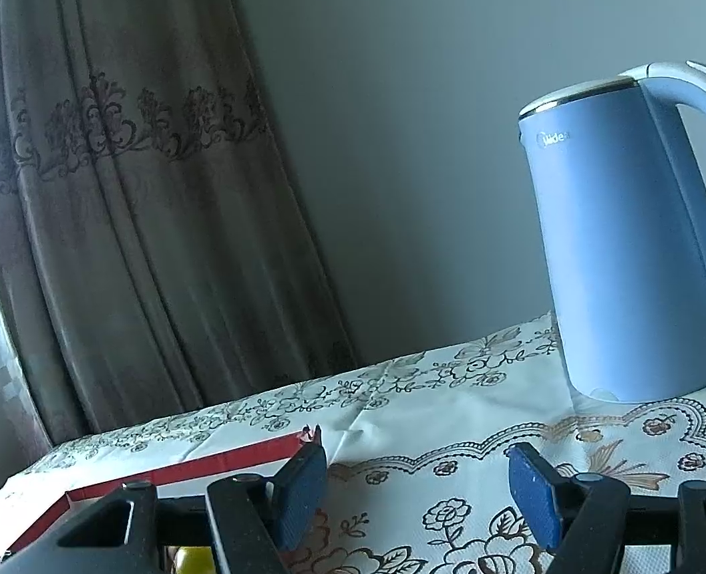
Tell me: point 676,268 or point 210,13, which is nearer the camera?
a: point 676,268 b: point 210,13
a
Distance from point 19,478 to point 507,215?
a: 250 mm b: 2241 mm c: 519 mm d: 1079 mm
d
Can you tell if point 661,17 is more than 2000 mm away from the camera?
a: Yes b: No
b
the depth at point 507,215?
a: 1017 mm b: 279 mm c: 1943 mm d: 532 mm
a
